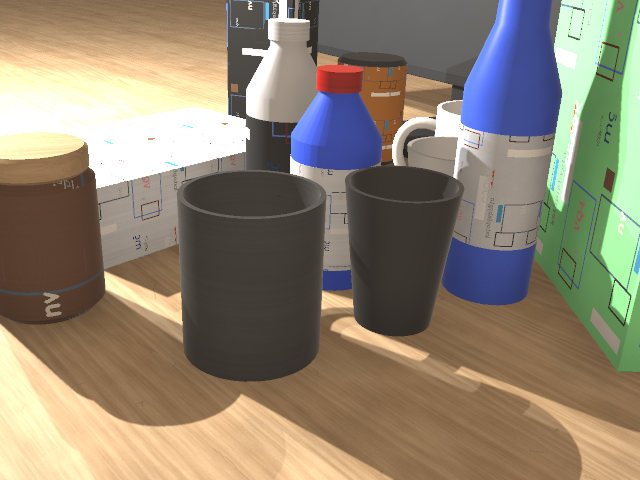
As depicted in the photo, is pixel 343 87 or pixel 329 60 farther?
pixel 329 60

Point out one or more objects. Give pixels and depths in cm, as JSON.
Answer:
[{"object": "cup", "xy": [399, 244], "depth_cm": 39.1}]

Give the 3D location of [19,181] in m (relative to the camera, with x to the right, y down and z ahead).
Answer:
(-0.164, -0.032, 0.380)

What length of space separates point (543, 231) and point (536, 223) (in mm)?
72

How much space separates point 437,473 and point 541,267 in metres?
0.251

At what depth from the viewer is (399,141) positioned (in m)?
0.624

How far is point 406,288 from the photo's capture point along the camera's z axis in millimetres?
405

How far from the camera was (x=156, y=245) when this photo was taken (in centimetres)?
52.0

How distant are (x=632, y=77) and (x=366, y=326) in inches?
8.18

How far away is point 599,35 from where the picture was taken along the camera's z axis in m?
0.431

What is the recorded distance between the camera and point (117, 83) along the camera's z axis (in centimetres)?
111.7

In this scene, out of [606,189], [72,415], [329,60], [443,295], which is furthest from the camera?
[329,60]

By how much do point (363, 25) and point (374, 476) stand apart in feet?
2.376

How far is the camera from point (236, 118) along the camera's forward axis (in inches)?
26.28

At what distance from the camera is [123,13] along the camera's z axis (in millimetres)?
2142

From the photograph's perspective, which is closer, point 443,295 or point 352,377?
point 352,377

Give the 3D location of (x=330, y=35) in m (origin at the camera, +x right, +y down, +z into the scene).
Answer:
(0.015, -0.288, 0.982)

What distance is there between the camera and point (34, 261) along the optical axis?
1.302 ft
